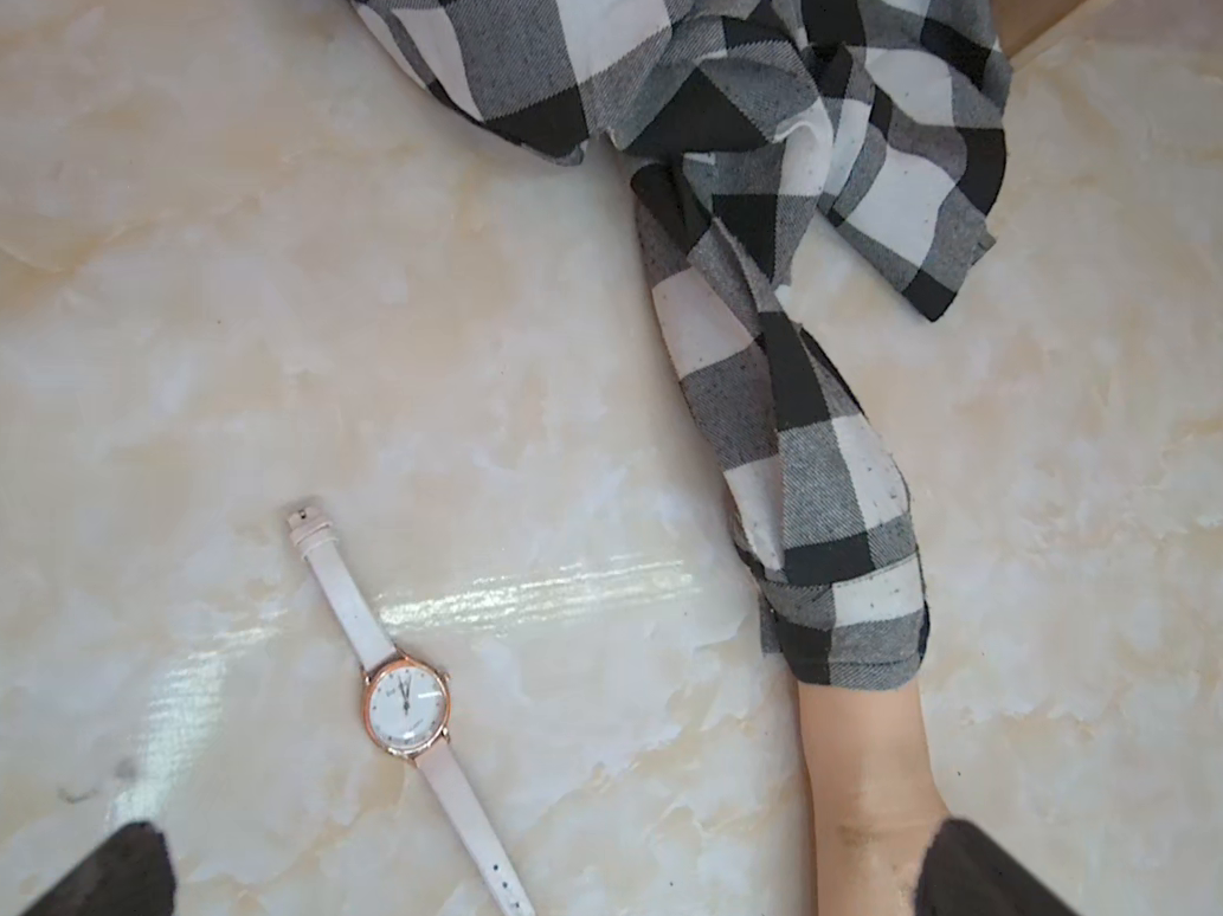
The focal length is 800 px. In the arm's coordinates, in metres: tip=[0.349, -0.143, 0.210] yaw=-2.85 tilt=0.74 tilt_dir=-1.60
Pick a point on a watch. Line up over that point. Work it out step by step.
Watch: pixel (405, 691)
Going straight down, the gripper lands at: (410, 694)
Offset right in the picture ≈ -0.002 m
Offset up in the picture ≈ 0.001 m
Picture right, in the arm's axes = (cos(yaw), sin(yaw)) = (cos(-2.85), sin(-2.85)) = (-0.958, -0.287)
Picture up, in the arm's axes = (-sin(yaw), cos(yaw)) = (0.287, -0.958)
Move = offset right × picture right + offset up × picture up = -0.002 × (-0.958, -0.287) + 0.001 × (0.287, -0.958) = (0.002, 0.000) m
Goal = tip + move = (0.349, -0.143) + (0.002, 0.000) = (0.351, -0.143) m
Length of the move = √(0.002² + 0.000²) = 0.002 m
Lined up before moving (within 0.02 m)? 0.002 < 0.02, so yes
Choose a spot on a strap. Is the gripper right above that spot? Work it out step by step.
Strap: pixel (437, 760)
Going straight down, the gripper lands at: (410, 694)
Offset right in the picture ≈ 0.009 m
Offset up in the picture ≈ -0.021 m
Picture right, in the arm's axes = (cos(yaw), sin(yaw)) = (cos(-2.85), sin(-2.85)) = (-0.958, -0.287)
Picture up, in the arm's axes = (-sin(yaw), cos(yaw)) = (0.287, -0.958)
Move = offset right × picture right + offset up × picture up = 0.009 × (-0.958, -0.287) + (-0.021) × (0.287, -0.958) = (-0.015, 0.018) m
Goal = tip + move = (0.349, -0.143) + (-0.015, 0.018) = (0.334, -0.125) m
Length of the move = √((-0.015)² + 0.018²) = 0.023 m
Lined up (within 0.02 m)? 0.023 ≥ 0.02, so no
